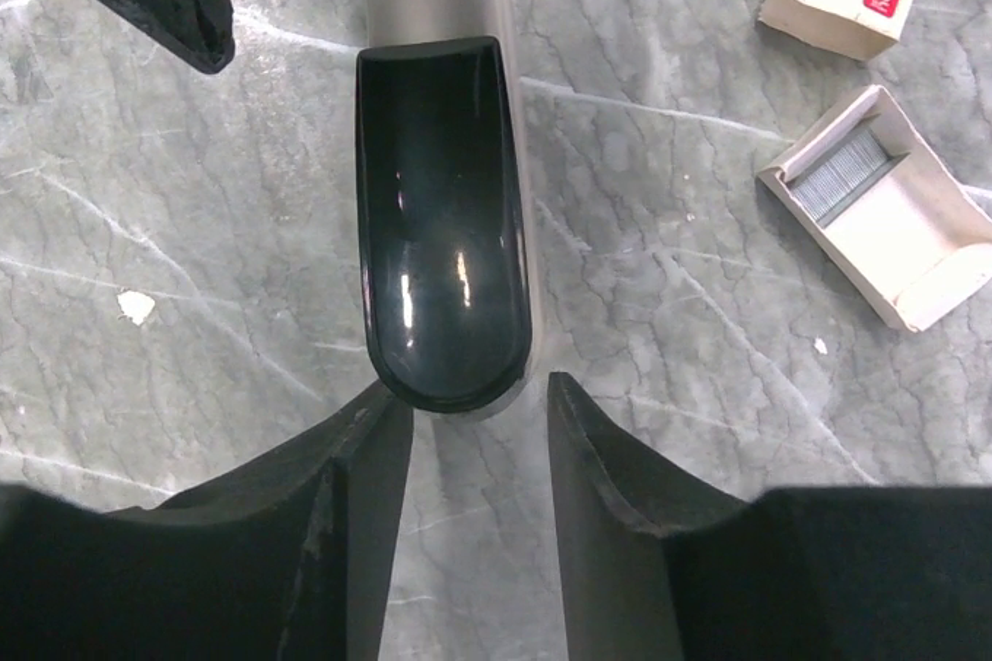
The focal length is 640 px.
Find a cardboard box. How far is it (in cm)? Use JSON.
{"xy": [909, 237], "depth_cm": 15.7}
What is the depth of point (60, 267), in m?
0.169
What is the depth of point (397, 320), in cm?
10.5
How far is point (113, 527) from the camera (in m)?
0.041
